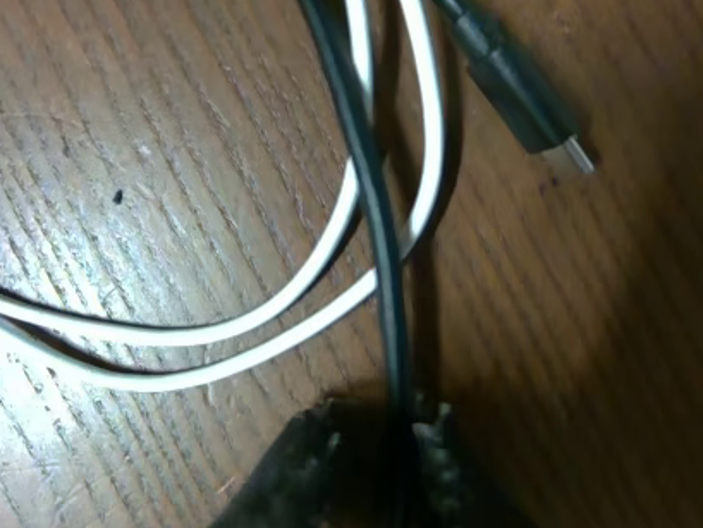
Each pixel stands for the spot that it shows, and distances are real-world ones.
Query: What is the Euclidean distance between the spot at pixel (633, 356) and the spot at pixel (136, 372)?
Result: 8.7 centimetres
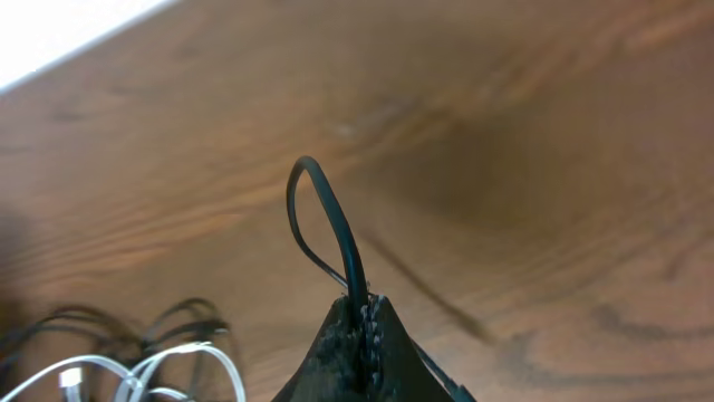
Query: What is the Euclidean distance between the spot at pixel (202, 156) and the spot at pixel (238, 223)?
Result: 9.8 centimetres
